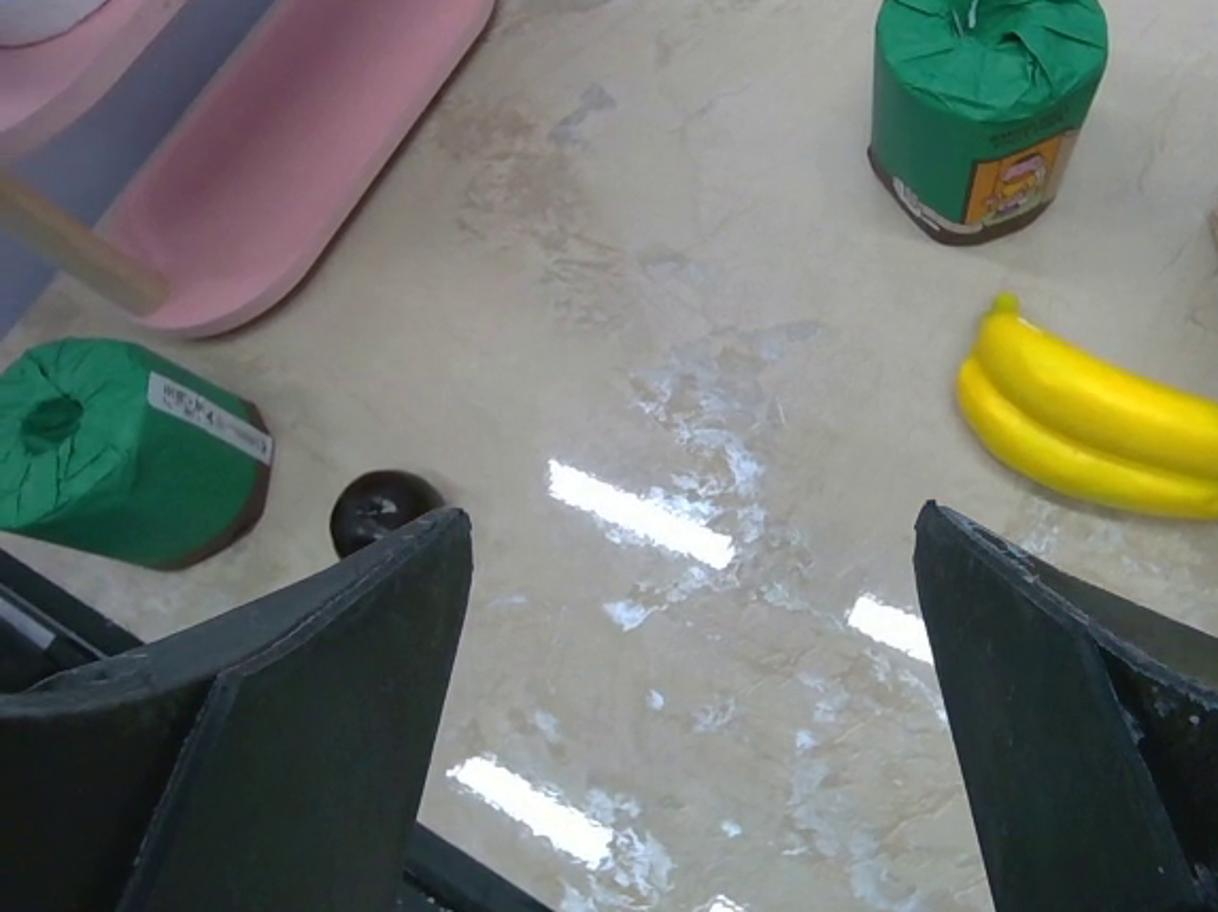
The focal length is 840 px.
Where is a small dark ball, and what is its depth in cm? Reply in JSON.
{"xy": [379, 500], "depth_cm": 44.4}
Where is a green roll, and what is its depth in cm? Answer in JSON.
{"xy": [134, 462], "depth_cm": 42.7}
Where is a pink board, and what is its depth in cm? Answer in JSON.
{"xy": [243, 196], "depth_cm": 59.3}
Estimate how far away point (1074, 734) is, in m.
0.09
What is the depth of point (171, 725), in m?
0.07
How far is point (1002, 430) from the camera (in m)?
0.41
